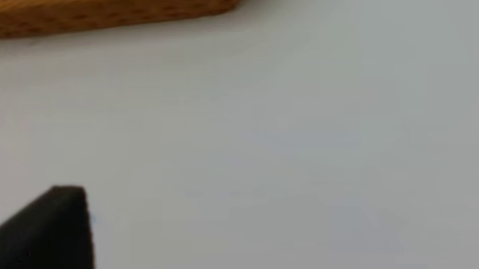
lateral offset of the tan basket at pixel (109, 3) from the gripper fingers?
The left/right gap between the gripper fingers and the tan basket at pixel (109, 3) measures 15.1 cm left.
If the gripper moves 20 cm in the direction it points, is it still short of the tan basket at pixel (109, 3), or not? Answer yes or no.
yes
